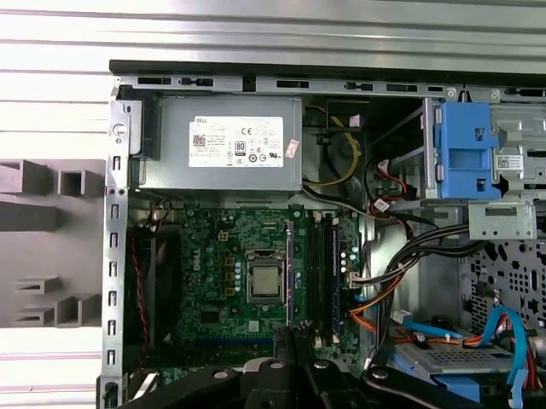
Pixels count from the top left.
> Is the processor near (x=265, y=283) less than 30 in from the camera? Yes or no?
Yes.
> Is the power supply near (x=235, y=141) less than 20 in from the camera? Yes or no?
Yes.
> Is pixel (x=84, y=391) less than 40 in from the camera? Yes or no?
Yes.
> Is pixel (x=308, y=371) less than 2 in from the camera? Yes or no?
No.
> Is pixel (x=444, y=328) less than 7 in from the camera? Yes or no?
No.
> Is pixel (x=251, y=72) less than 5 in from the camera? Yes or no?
No.
